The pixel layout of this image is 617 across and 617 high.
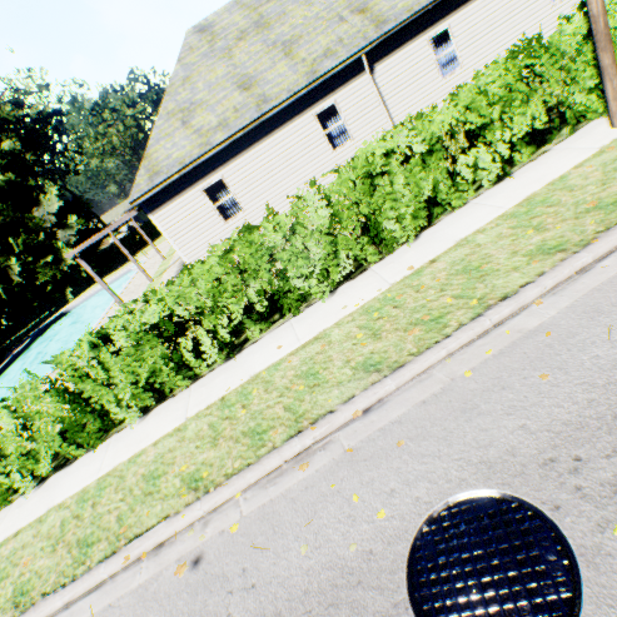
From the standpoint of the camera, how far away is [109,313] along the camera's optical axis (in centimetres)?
2033

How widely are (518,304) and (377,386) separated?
73.6 inches

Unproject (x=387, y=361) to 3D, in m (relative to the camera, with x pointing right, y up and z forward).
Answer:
(0.99, -0.66, 4.91)

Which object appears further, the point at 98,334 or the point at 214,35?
the point at 214,35

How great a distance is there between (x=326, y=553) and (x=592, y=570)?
1989mm

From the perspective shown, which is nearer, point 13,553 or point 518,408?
point 518,408

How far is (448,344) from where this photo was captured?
453 centimetres

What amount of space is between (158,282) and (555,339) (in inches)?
744

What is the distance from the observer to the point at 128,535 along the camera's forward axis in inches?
196

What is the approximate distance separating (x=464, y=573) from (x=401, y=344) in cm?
270

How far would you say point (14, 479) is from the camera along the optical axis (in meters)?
7.56

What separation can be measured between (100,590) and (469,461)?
174 inches

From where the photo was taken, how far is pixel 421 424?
3.98 m

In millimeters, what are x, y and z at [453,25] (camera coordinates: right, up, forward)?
(5398, 10431, 14800)

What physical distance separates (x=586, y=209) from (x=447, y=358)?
286 cm

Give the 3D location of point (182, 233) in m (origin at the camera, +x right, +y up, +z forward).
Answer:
(-4.79, 2.85, 15.60)

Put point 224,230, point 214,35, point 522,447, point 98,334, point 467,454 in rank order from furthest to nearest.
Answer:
point 214,35 > point 224,230 > point 98,334 > point 467,454 > point 522,447

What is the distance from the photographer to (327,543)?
349 cm

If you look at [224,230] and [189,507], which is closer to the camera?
[189,507]

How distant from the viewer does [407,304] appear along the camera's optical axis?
570 cm

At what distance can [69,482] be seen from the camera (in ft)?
23.3

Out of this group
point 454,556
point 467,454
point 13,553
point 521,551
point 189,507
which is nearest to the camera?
point 521,551

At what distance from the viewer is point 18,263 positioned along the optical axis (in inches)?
1386
